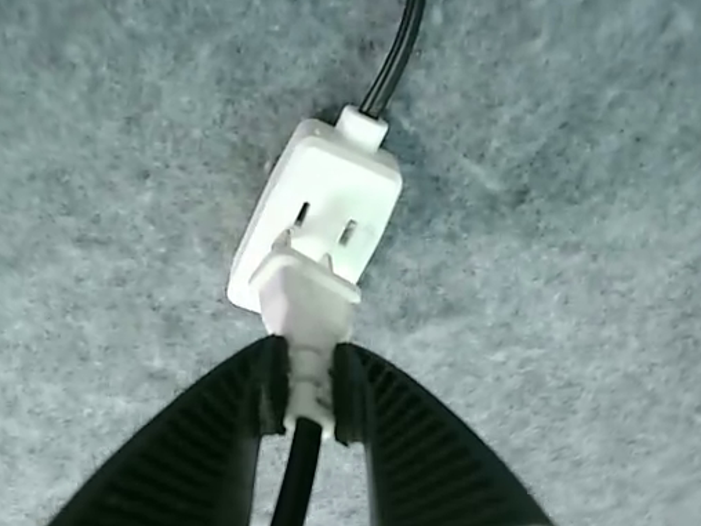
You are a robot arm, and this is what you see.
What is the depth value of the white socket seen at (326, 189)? 153 mm.
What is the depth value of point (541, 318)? 221 mm.
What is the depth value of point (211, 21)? 156 mm.
